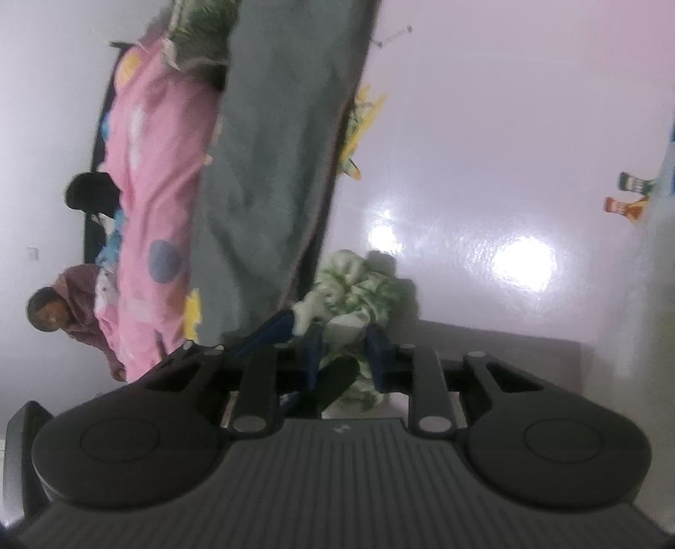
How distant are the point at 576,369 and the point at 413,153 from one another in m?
0.14

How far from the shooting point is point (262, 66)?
197mm

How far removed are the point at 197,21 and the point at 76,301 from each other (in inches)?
56.86

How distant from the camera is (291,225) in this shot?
21.3cm

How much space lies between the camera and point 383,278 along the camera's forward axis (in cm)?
16.0

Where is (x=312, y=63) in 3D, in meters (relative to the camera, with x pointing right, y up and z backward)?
(-0.022, 0.139, -0.185)

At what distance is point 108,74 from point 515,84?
2469mm

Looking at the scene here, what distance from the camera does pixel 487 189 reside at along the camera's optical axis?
139mm

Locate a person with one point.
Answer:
[63,312]

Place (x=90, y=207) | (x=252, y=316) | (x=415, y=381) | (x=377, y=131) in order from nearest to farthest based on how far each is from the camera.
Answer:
(x=415, y=381), (x=377, y=131), (x=252, y=316), (x=90, y=207)

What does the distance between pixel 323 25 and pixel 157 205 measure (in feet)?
0.96

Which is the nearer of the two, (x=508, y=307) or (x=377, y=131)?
(x=508, y=307)

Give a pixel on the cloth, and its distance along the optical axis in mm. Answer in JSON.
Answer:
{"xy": [354, 287], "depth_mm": 149}

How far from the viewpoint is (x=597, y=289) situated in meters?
0.10

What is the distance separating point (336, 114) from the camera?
0.19m

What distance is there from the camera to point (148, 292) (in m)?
0.37

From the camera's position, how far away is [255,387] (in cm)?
7.0

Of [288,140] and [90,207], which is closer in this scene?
[288,140]

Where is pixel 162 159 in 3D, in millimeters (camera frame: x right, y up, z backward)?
(-229, 132, -334)
